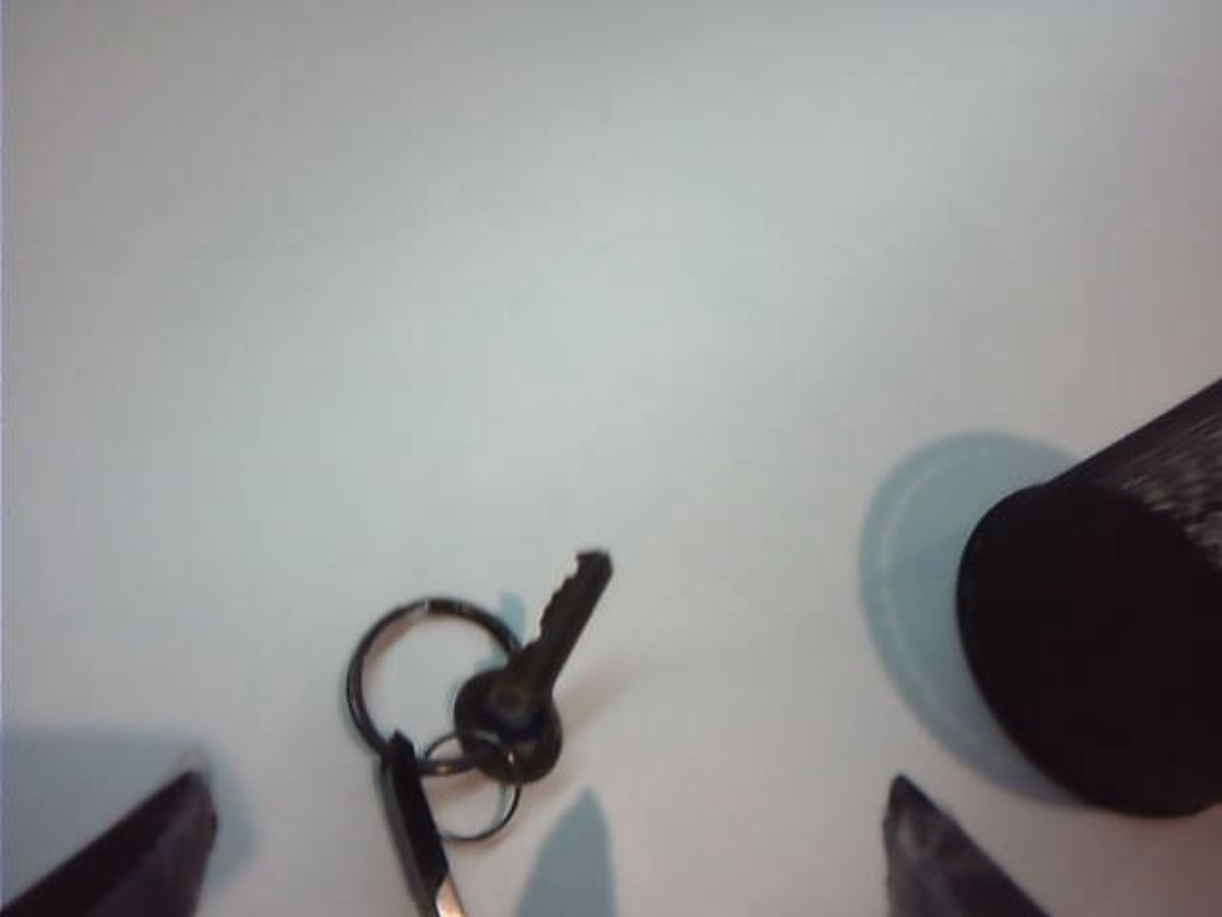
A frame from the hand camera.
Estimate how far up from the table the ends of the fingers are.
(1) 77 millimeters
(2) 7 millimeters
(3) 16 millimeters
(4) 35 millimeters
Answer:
(1)
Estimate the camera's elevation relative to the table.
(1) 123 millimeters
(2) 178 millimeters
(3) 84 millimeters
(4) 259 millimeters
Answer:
(2)
